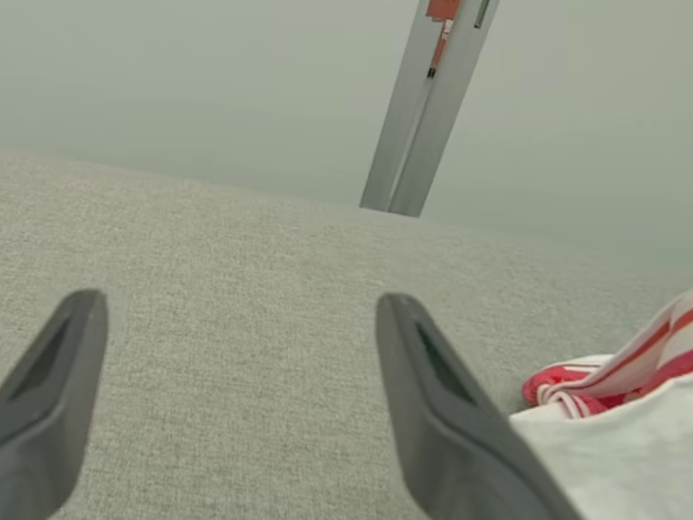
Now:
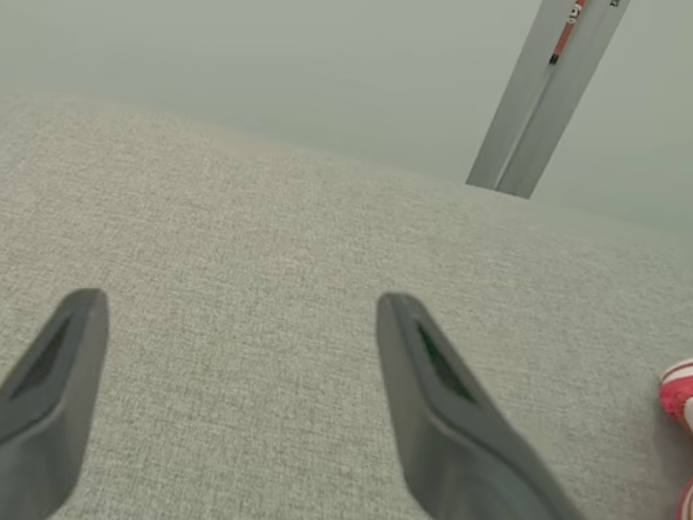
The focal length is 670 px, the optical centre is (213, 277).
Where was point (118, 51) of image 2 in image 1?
[8, 96]
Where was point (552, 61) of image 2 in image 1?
[426, 85]
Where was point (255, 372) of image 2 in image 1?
[124, 412]
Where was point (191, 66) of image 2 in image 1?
[83, 107]
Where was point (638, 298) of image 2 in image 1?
[501, 303]
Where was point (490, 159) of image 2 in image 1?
[380, 182]
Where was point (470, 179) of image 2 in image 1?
[362, 202]
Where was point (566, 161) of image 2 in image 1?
[449, 175]
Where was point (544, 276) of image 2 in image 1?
[412, 290]
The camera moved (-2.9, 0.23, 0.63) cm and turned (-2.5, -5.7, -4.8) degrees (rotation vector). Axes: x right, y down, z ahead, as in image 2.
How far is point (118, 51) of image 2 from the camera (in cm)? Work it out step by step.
Same point in image 1: (8, 96)
Lens distortion: small
Corrected for the turn = (8, 96) rotated by (2.5, 5.7, 4.8) degrees = (93, 55)
Shift in x = 93 - 118 = -25 px
Pixels from centre = 93 - 213 = -120 px
Depth = (focal length × move right - pixels from centre × move ahead) / shift = (670 × (-2.9) - (-120) × 0.63) / (-25) = (-1943 - (-75.6)) / (-25) = -1867.4 / (-25) = 74.7 cm
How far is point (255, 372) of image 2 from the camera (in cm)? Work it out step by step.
Same point in image 1: (124, 412)
Lens distortion: small
Corrected for the turn = (124, 412) rotated by (2.5, 5.7, 4.8) degrees = (182, 376)
Shift in x = 182 - 255 = -73 px
Pixels from centre = 182 - 213 = -31 px
Depth = (focal length × move right - pixels from centre × move ahead) / shift = (670 × (-2.9) - (-31) × 0.63) / (-73) = (-1943 - (-19.53)) / (-73) = -1923.47 / (-73) = 26.3 cm
